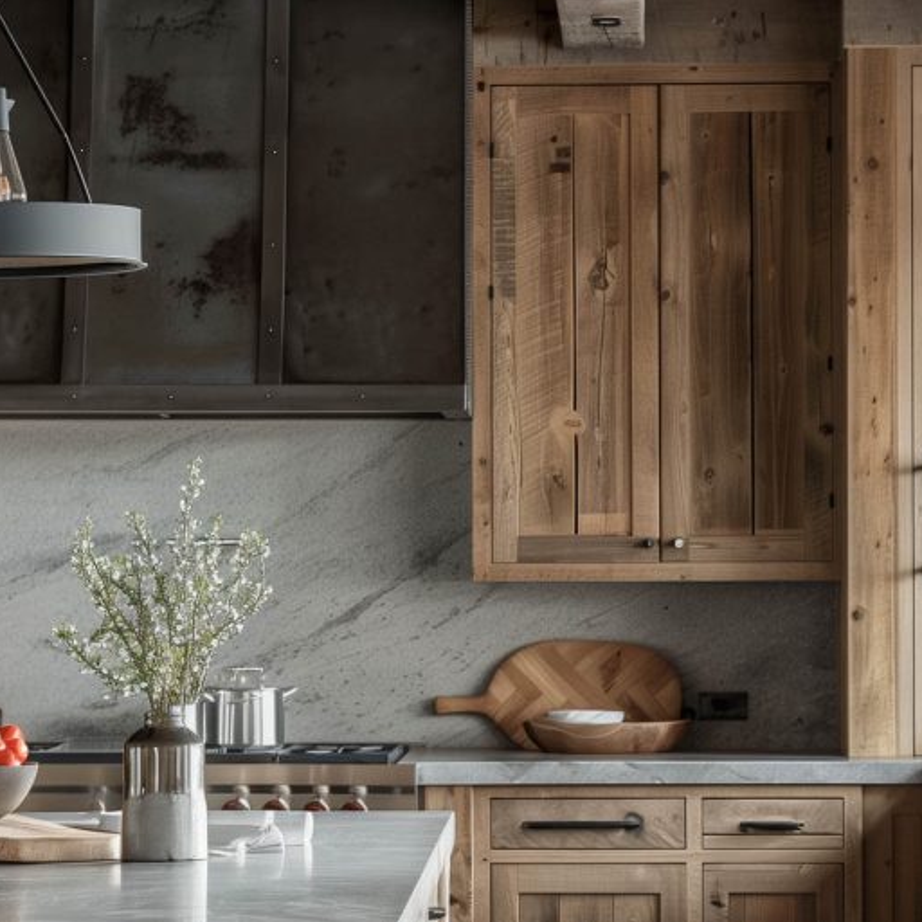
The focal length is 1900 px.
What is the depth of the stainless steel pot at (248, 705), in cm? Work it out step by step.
Edges: (204, 694), (296, 694)
True span ≈ 23.4 cm
Apparent span = 296 − 204 = 92 px
Depth = focal length × true span / apparent span = 1900 × 23.4 / 92 = 483.3 cm
